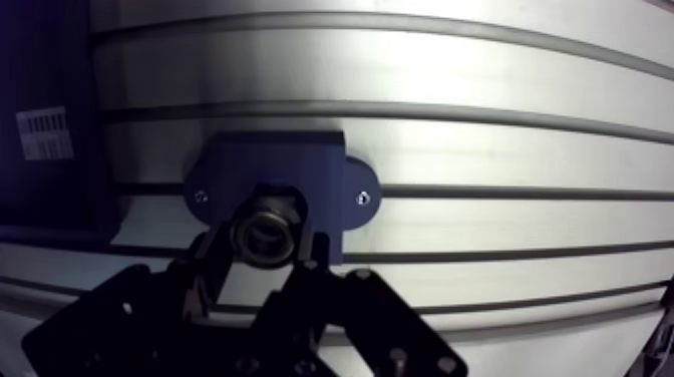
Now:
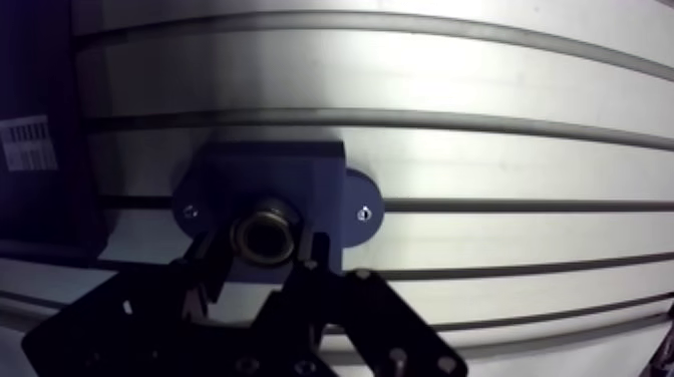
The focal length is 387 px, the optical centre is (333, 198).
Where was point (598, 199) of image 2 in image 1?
[586, 187]
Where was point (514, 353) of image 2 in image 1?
[508, 337]
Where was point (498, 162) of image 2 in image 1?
[489, 151]
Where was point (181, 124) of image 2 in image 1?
[192, 116]
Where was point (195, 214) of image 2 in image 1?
[205, 198]
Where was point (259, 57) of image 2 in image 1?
[266, 54]
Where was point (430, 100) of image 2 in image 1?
[424, 93]
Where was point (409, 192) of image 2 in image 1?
[405, 178]
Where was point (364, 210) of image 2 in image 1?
[363, 194]
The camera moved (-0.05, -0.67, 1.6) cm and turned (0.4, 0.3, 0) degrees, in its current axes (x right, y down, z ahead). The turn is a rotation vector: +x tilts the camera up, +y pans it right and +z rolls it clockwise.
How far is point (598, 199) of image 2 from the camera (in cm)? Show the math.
In image 1: (586, 187)
Lens distortion: too large to triangulate
Estimated depth ≈ 21.5 cm
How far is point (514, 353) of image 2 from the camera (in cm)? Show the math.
In image 1: (508, 337)
Lens distortion: too large to triangulate
Estimated depth ≈ 26.8 cm
